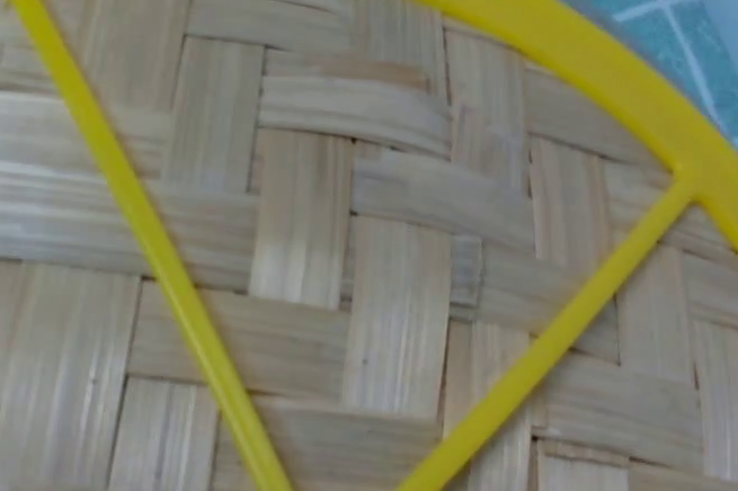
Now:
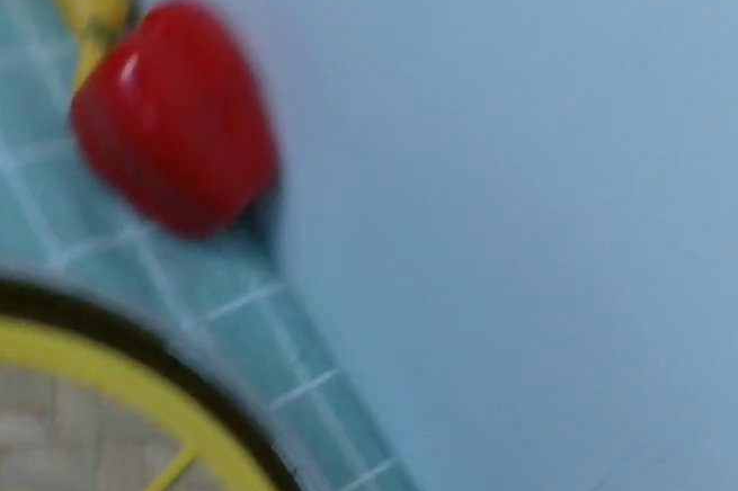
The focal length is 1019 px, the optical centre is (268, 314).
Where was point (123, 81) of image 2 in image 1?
out of view
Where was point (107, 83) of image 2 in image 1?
out of view
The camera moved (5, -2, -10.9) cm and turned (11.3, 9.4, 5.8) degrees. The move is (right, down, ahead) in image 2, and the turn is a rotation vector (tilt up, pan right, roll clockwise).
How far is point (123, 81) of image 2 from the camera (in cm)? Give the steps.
Same point in image 1: out of view, so can't triangulate
Depth by eye: about 33.9 cm
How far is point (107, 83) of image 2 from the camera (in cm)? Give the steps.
Same point in image 1: out of view, so can't triangulate
Depth by eye: about 34.1 cm
